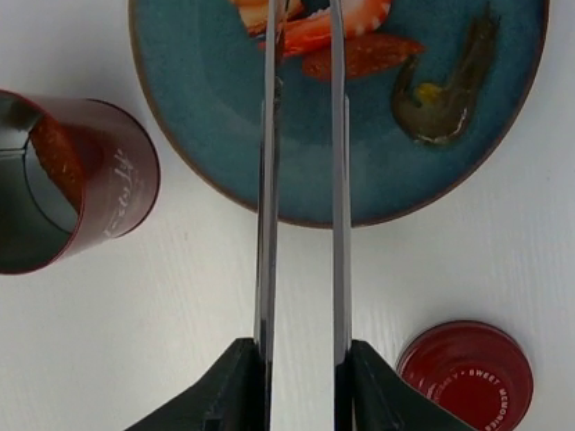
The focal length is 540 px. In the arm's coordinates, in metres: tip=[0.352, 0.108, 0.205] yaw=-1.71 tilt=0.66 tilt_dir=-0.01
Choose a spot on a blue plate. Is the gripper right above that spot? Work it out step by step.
Blue plate: pixel (198, 64)
Going straight down, the gripper lands at: (337, 246)
Gap right in the image ~ -0.075 m
Gap up in the image ~ 0.106 m
Image right, in the arm's axes = (cos(yaw), sin(yaw)) = (cos(-1.71), sin(-1.71)) = (-0.139, -0.990)
Image up, in the arm's axes = (-sin(yaw), cos(yaw)) = (0.990, -0.139)
Move = gap right * image right + gap up * image up = -0.075 * (-0.139, -0.990) + 0.106 * (0.990, -0.139) = (0.115, 0.060) m
New position = tip + move = (0.352, 0.108) + (0.115, 0.060) = (0.467, 0.168) m
Length of the move = sqrt(0.115**2 + 0.060**2) = 0.130 m
Lined up (within 0.02 m)? 0.130 >= 0.02, so no
